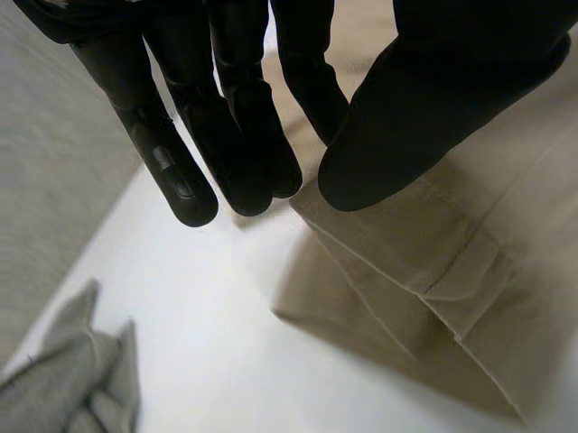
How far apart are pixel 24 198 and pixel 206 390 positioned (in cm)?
52.4

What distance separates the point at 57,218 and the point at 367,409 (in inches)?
25.18

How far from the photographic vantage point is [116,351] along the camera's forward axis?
40.4 centimetres

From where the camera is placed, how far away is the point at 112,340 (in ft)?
1.383

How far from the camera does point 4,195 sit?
0.586 metres

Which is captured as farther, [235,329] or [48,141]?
[48,141]

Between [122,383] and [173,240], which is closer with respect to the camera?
[122,383]

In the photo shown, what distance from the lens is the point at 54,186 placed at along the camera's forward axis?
62.5 cm

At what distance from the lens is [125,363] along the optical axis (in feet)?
1.255

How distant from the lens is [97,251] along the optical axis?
65.4 cm

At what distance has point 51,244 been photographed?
640mm

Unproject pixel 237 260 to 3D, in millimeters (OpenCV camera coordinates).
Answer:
(-54, 41, 361)

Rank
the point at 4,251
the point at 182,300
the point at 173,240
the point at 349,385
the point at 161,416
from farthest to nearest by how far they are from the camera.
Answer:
the point at 4,251, the point at 173,240, the point at 182,300, the point at 161,416, the point at 349,385

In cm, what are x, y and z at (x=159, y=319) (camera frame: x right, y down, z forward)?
(-14.6, 11.2, 39.5)

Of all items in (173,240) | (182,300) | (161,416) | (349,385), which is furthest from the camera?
(173,240)

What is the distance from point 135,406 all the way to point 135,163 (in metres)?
0.488

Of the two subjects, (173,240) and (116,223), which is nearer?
(173,240)

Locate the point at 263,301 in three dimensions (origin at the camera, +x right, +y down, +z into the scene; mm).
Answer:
(-23, 72, 311)

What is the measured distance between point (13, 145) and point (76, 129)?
9.8cm

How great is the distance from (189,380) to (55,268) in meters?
0.486

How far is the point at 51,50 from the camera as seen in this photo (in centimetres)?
58.4

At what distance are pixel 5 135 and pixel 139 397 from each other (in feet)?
1.632

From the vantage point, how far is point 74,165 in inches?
25.06
